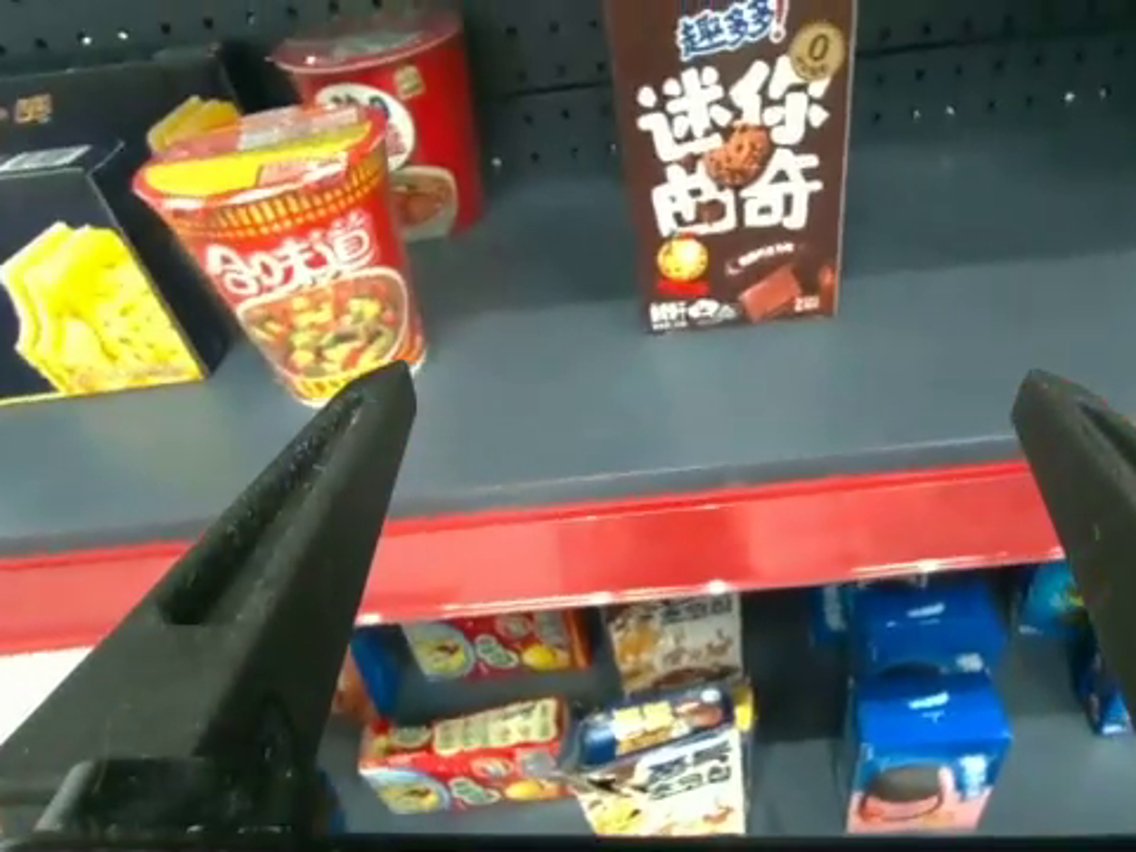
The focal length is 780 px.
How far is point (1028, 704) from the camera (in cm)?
64.4
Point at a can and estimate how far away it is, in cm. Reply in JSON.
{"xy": [382, 62], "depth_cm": 37.5}
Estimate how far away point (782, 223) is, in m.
0.33
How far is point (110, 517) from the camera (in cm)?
30.8
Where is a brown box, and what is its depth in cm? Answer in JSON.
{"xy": [730, 67], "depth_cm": 28.4}
